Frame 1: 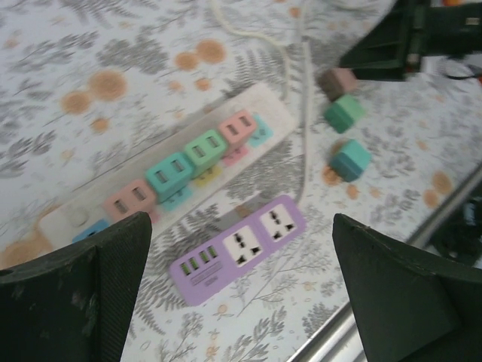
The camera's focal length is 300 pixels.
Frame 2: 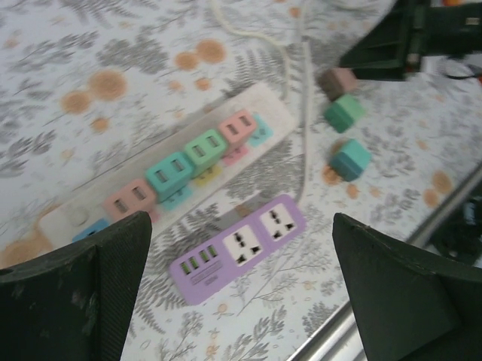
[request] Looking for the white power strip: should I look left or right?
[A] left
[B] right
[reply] A
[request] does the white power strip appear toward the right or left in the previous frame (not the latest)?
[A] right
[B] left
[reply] B
